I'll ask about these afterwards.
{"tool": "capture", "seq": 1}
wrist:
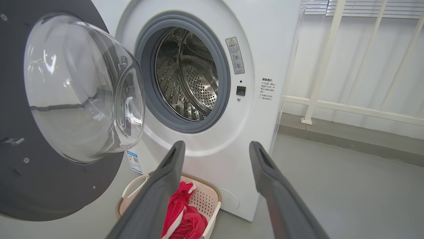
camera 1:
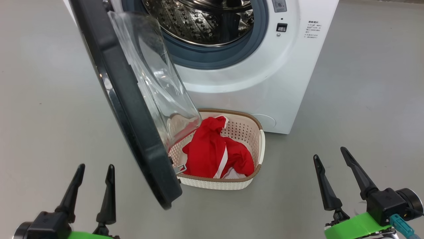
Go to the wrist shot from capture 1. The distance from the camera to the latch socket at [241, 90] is 418 mm.
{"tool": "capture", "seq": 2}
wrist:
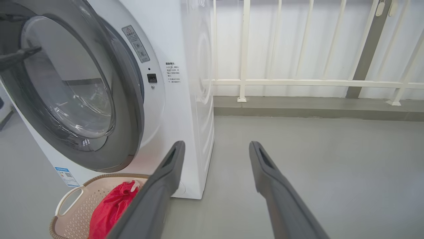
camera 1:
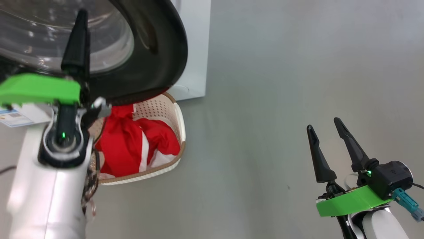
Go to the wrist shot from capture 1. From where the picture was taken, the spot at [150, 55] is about 550 mm away.
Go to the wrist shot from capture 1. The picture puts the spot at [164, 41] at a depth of 561 mm.
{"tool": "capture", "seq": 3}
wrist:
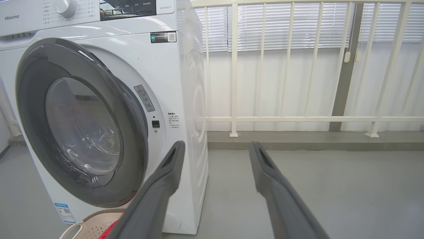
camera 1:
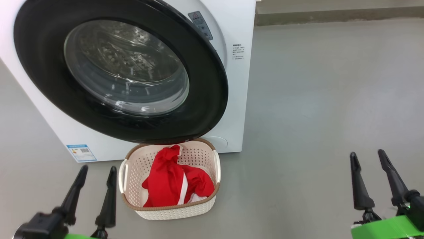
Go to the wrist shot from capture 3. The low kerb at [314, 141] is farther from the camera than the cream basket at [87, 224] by 729 mm.
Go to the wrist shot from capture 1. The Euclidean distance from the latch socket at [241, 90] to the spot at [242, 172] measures 249 mm.
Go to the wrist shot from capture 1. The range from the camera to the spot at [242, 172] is 503 mm.
